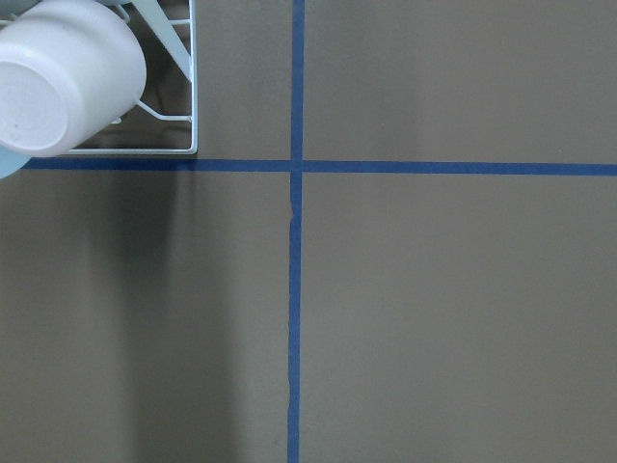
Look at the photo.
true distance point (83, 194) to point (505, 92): 36.5 cm
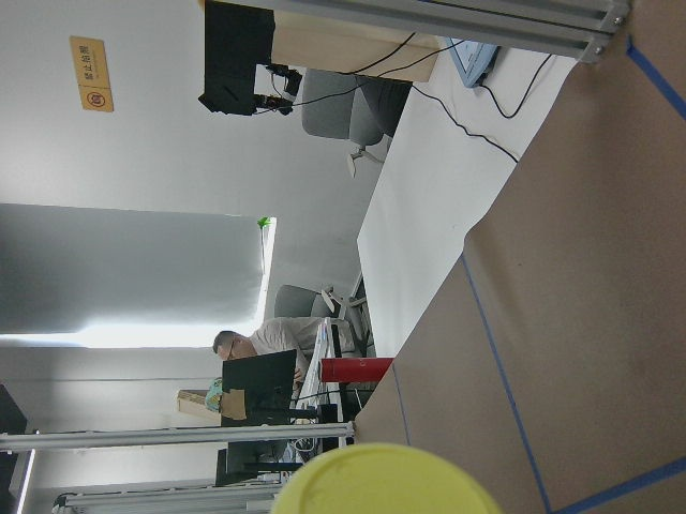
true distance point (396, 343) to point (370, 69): 73.6 cm
